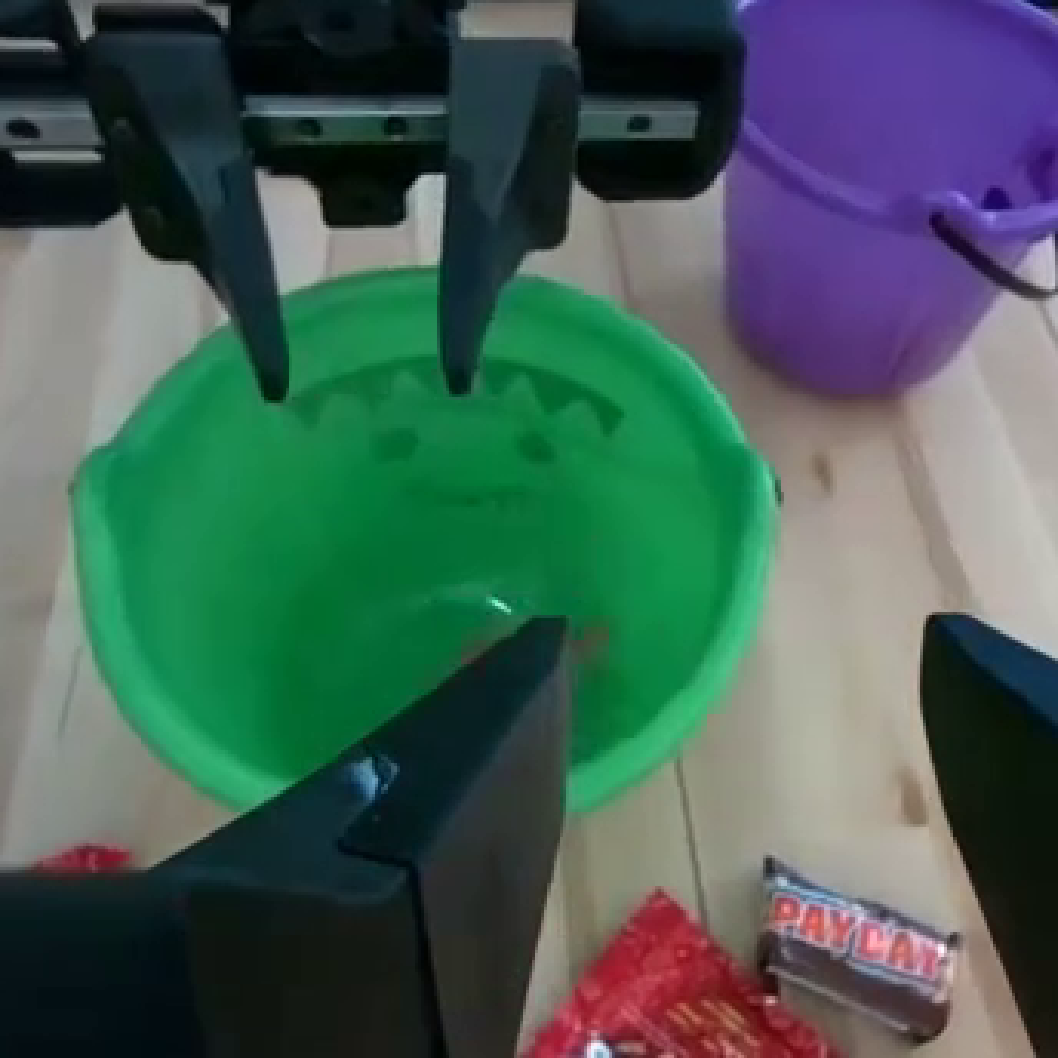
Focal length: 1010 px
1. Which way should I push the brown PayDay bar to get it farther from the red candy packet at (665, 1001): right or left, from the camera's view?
Right
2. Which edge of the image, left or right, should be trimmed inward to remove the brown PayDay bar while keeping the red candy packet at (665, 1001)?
Right
